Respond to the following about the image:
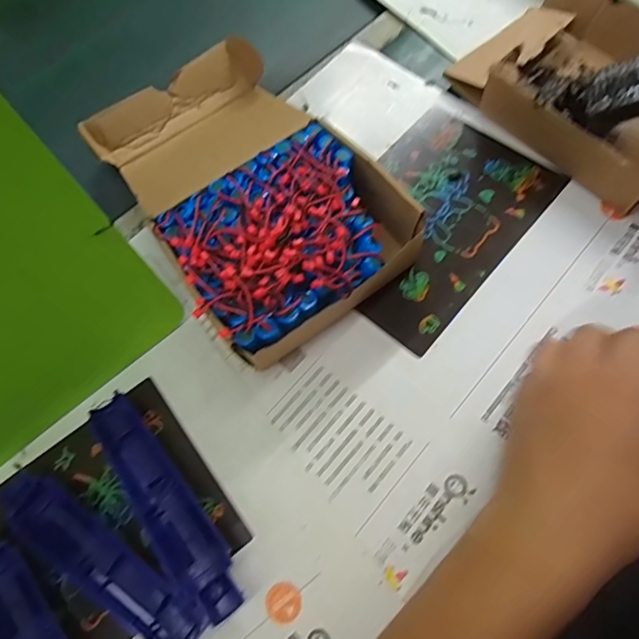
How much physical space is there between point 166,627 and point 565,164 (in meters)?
0.455

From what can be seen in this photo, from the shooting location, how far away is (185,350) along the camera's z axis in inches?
14.90

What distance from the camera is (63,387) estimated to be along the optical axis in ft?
2.136

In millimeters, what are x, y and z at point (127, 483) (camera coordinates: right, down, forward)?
(-132, 113, 332)

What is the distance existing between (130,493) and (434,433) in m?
0.214

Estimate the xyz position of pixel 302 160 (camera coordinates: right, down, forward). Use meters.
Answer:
(-0.013, -0.123, 0.374)

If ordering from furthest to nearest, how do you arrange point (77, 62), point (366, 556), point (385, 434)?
point (77, 62)
point (385, 434)
point (366, 556)

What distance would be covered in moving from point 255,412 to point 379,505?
110 millimetres

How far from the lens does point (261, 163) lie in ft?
1.269

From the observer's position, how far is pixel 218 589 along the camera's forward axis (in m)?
0.300

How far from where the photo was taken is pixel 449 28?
490 mm

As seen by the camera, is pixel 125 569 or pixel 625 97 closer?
pixel 125 569

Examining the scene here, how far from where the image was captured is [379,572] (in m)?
0.308

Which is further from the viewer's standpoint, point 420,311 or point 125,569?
point 420,311

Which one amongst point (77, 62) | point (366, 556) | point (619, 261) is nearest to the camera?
point (366, 556)

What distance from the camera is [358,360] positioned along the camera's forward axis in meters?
0.370

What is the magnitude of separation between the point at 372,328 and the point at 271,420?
105 mm

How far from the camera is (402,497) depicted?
327mm

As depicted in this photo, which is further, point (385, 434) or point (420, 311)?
point (420, 311)

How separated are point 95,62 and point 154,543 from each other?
1.674 feet

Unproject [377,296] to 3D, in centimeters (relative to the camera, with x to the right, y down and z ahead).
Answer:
(4.7, -1.9, 38.9)

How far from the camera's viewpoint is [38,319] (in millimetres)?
654

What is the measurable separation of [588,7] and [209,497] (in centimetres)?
53.6
